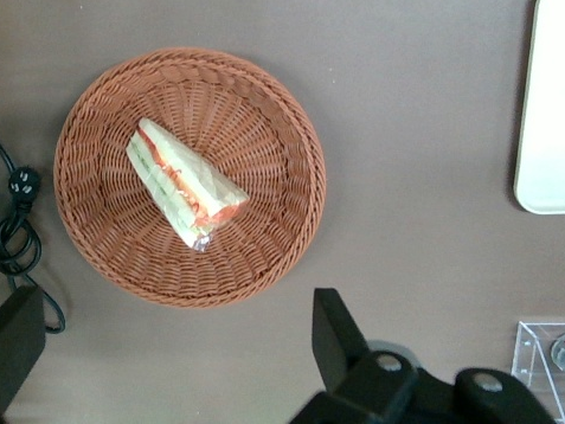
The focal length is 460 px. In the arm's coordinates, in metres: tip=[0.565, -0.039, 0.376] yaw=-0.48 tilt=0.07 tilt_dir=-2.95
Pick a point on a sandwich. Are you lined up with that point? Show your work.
Sandwich: pixel (186, 186)
Spot straight below the gripper: (221, 125)
Offset right in the image ≈ -0.031 m
Offset up in the image ≈ -0.045 m
Image right, in the arm's axes = (cos(yaw), sin(yaw)) = (cos(-0.48), sin(-0.48)) = (0.887, -0.462)
Image up, in the arm's axes = (-sin(yaw), cos(yaw)) = (0.462, 0.887)
Move = offset right * image right + offset up * image up = -0.031 * (0.887, -0.462) + (-0.045) * (0.462, 0.887) = (-0.048, -0.026) m
New position = tip + move = (0.565, -0.039) + (-0.048, -0.026) = (0.517, -0.065) m
Length of the move = sqrt((-0.048)^2 + (-0.026)^2) = 0.055 m
Lined up (within 0.02 m)? 0.055 >= 0.02, so no
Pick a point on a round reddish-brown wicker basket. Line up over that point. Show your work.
Round reddish-brown wicker basket: pixel (96, 212)
Spot straight below the gripper: (221, 125)
Offset right in the image ≈ -0.146 m
Offset up in the image ≈ -0.102 m
Image right, in the arm's axes = (cos(yaw), sin(yaw)) = (cos(-0.48), sin(-0.48)) = (0.887, -0.462)
Image up, in the arm's axes = (-sin(yaw), cos(yaw)) = (0.462, 0.887)
Move = offset right * image right + offset up * image up = -0.146 * (0.887, -0.462) + (-0.102) * (0.462, 0.887) = (-0.177, -0.023) m
New position = tip + move = (0.565, -0.039) + (-0.177, -0.023) = (0.388, -0.062) m
Length of the move = sqrt((-0.177)^2 + (-0.023)^2) = 0.178 m
Lined up before the move (within 0.02 m)? 0.178 >= 0.02, so no
